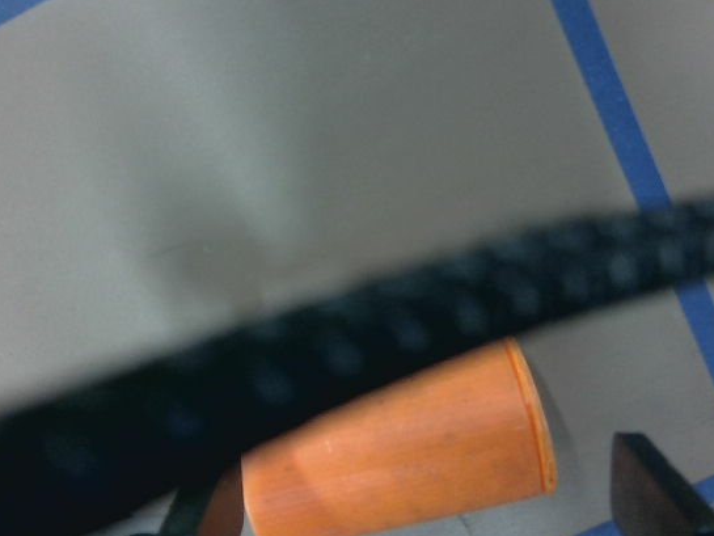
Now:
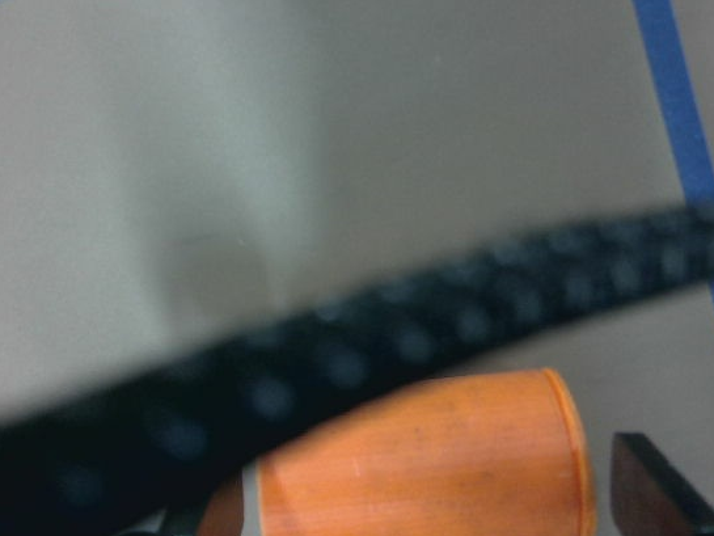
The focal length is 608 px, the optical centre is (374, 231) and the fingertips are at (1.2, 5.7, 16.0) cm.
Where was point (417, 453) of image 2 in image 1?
[383, 423]
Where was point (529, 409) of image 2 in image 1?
[484, 371]
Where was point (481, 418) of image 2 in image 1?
[439, 384]
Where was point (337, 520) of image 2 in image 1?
[315, 494]
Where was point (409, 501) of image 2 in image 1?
[379, 468]
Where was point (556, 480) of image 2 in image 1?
[513, 433]
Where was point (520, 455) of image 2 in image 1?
[478, 414]
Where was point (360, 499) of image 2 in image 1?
[335, 472]
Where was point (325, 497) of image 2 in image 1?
[301, 474]
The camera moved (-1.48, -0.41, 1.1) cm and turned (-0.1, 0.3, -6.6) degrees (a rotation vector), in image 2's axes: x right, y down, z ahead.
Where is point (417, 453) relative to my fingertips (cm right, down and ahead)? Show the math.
In image 1: (383, 423)
Lens distortion: small
Corrected for the turn = (383, 423) rotated by (0.1, -0.3, 6.6) degrees = (358, 421)
Disparity in x = 358 − 417 = -59 px
Pixels from centre = 358 − 374 = -16 px
Depth = (focal length × move right − pixels from centre × move ahead) / disparity = (608 × (-1.48) − (-16) × 1.1) / (-59) = (-899.84 − (-17.6)) / (-59) = -882.24 / (-59) = 15.0 cm
Right of the camera = (x − centre x) × depth / focal length = (417 − 374) × 15.0 / 608 = 1.1 cm
Down from the camera = (y − centre y) × depth / focal length = (453 − 231) × 15.0 / 608 = 5.5 cm
From the fingertips = (right, down, depth) − fingertips = (1.1, 5.5, 15.0) − (1.2, 5.7, 16.0) = (-0.1, -0.2, -1.0) cm
Between the fingers? yes
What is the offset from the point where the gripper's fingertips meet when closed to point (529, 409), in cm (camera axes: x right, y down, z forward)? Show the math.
In image 1: (484, 371)
Lens distortion: small
Corrected for the turn = (484, 371) rotated by (0.1, -0.3, 6.6) degrees = (464, 381)
Disparity in x = 464 − 529 = -65 px
Pixels from centre = 464 − 374 = 90 px
Depth = (focal length × move right − pixels from centre × move ahead) / disparity = (608 × (-1.48) − 90 × 1.1) / (-65) = (-899.84 − 99) / (-65) = -998.84 / (-65) = 15.4 cm
Right of the camera = (x − centre x) × depth / focal length = (529 − 374) × 15.4 / 608 = 3.9 cm
Down from the camera = (y − centre y) × depth / focal length = (409 − 231) × 15.4 / 608 = 4.5 cm
From the fingertips = (right, down, depth) − fingertips = (3.9, 4.5, 15.4) − (1.2, 5.7, 16.0) = (2.7, -1.2, -0.6) cm
Between the fingers? maybe
